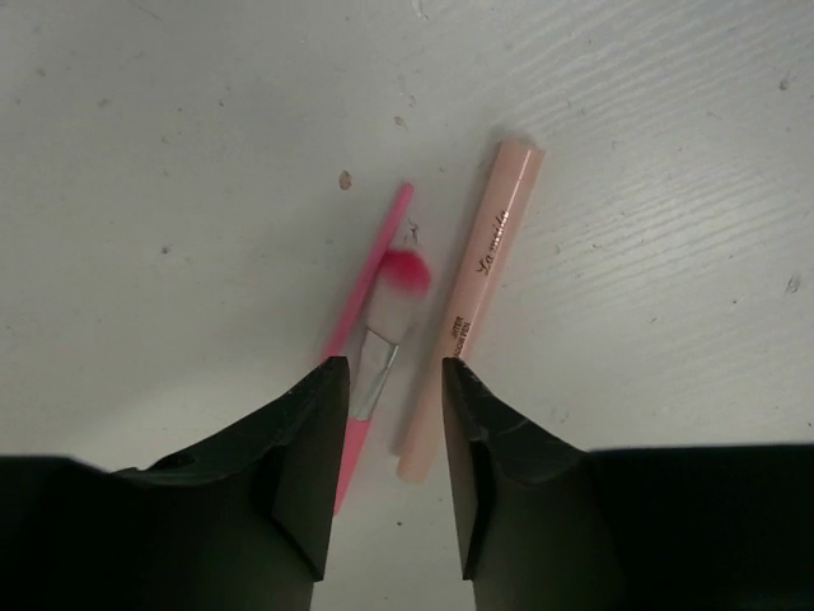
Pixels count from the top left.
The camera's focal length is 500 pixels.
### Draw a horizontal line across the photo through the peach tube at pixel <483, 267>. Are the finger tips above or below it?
Below

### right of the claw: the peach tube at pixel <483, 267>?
Yep

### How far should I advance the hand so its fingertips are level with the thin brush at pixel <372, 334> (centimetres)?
2.3 centimetres

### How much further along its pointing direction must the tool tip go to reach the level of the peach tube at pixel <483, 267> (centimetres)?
2.8 centimetres

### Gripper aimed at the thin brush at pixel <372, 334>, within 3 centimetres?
Yep

